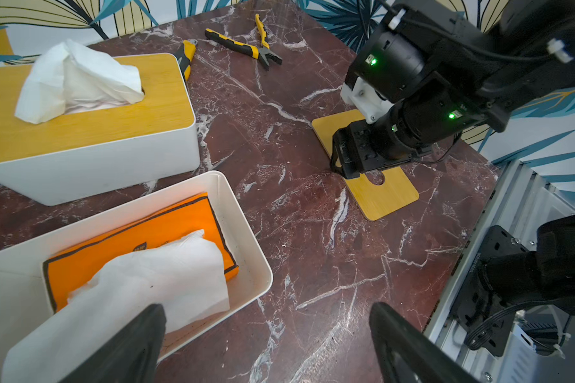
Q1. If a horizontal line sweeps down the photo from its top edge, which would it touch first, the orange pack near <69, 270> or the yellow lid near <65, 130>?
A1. The yellow lid.

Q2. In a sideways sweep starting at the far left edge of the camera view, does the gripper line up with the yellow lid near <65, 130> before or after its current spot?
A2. Before.

